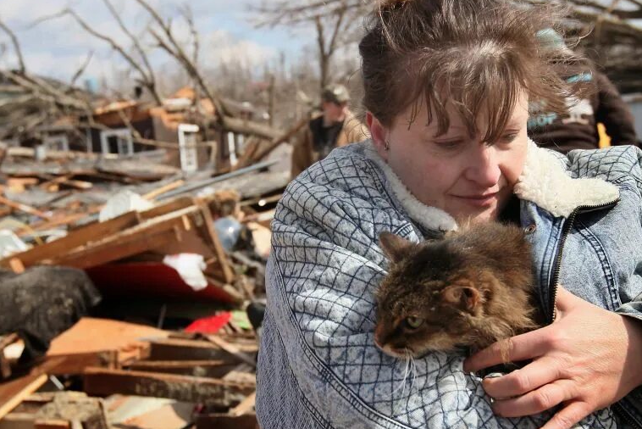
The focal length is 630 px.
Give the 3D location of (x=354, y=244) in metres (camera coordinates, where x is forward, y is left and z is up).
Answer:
(1.35, -0.07, -0.07)

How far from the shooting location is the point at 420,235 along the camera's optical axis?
4.95 ft

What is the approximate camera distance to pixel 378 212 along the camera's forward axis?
1403 mm

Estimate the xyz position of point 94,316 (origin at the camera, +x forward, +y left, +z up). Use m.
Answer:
(6.40, 2.30, -1.04)

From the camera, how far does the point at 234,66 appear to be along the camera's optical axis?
1442 inches

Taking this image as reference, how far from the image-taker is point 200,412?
491 cm

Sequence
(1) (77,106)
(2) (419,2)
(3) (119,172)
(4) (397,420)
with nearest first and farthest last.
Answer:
(4) (397,420)
(2) (419,2)
(3) (119,172)
(1) (77,106)

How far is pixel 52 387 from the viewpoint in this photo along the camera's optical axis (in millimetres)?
5202

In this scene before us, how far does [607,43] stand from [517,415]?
12395 millimetres

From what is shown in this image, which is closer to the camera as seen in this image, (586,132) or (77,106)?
(586,132)

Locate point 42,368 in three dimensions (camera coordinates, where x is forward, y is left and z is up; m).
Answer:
(4.96, 2.20, -1.22)

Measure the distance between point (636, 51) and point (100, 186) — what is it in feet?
36.4

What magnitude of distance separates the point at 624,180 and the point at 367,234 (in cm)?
67

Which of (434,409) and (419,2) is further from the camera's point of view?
(419,2)

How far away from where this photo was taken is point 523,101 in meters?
1.43

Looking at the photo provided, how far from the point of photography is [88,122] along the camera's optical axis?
19.2 m

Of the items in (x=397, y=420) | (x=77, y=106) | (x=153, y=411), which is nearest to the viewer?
(x=397, y=420)

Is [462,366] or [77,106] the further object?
[77,106]

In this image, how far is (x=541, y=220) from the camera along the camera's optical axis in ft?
4.63

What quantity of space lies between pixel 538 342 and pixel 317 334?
435 mm

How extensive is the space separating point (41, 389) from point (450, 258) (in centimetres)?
477

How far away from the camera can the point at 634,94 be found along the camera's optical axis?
37.4 feet

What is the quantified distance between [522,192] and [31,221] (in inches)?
396
